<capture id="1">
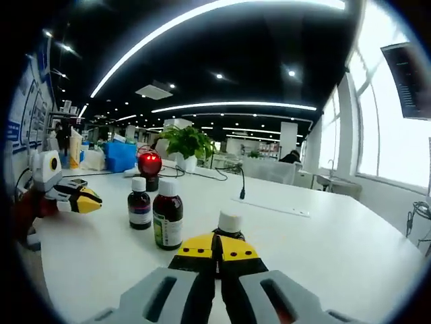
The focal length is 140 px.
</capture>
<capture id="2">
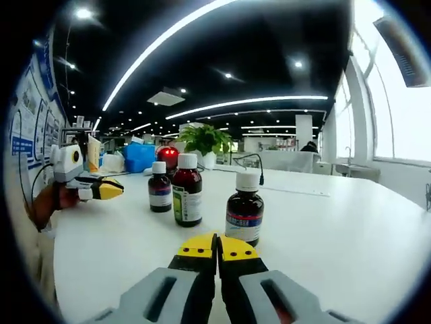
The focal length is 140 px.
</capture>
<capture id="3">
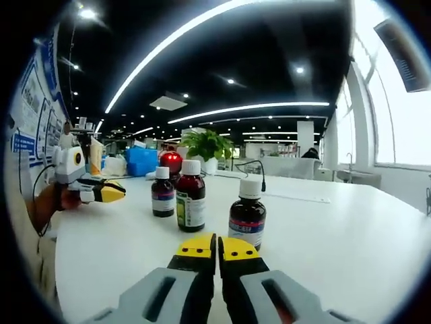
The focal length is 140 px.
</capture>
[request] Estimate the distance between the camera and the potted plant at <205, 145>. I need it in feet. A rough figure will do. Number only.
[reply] 3
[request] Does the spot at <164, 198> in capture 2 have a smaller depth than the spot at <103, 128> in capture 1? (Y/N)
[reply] Y
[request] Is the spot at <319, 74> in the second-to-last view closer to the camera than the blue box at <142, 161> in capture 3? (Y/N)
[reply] N
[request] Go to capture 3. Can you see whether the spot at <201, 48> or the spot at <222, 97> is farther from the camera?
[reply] spot at <222, 97>
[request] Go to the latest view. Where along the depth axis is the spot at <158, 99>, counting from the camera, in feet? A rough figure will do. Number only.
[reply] 12
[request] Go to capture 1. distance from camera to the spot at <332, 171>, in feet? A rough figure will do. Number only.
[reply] 7
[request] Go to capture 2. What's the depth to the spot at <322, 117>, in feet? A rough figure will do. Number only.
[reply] 14
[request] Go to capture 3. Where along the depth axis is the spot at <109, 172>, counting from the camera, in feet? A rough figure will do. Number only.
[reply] 2
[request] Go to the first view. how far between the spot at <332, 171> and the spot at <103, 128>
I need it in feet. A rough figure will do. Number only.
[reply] 25
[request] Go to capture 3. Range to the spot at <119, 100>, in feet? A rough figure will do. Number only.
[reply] 12
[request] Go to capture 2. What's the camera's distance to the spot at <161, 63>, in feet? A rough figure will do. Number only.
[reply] 8
